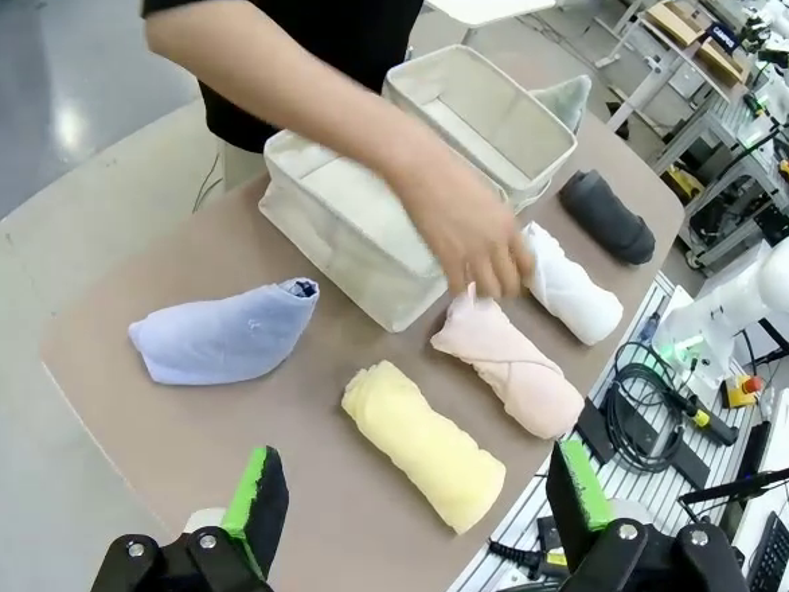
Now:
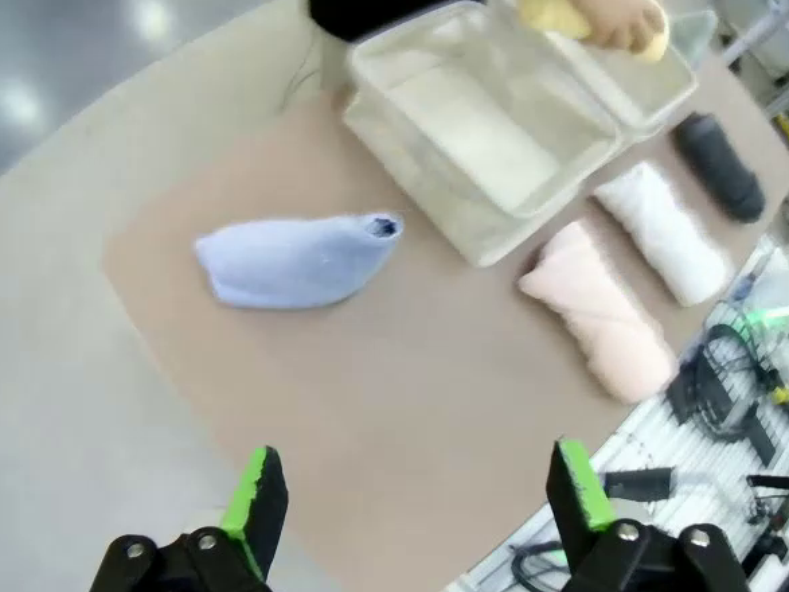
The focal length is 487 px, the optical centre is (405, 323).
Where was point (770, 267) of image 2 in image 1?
[673, 303]
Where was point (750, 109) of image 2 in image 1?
[636, 163]
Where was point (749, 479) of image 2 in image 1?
[686, 498]
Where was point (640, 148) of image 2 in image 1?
[530, 209]
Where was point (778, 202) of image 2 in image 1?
[670, 244]
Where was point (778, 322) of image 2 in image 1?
[689, 351]
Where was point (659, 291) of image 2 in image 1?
[564, 336]
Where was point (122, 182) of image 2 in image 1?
[45, 289]
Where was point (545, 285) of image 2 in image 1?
[455, 340]
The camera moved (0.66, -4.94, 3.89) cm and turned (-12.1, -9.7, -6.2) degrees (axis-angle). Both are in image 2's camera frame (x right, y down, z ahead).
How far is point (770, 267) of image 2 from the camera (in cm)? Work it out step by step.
Match in image 1: (673, 303)
Lens distortion: too large to triangulate
Depth ≈ 86.3 cm
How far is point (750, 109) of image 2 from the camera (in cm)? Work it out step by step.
Match in image 1: (636, 163)
Lens distortion: too large to triangulate
Depth ≈ 77.6 cm
